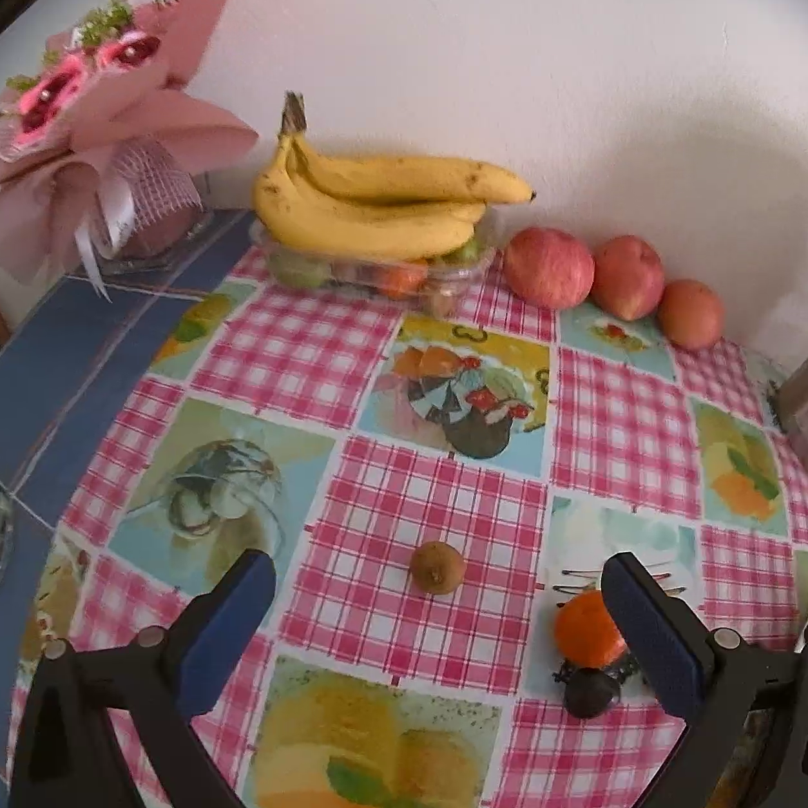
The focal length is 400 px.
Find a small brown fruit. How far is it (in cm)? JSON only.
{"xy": [436, 567], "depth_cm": 17.5}
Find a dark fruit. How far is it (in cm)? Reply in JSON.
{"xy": [589, 692], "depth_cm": 15.1}
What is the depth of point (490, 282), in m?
0.334
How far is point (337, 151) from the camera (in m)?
0.298
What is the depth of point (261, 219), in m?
0.237
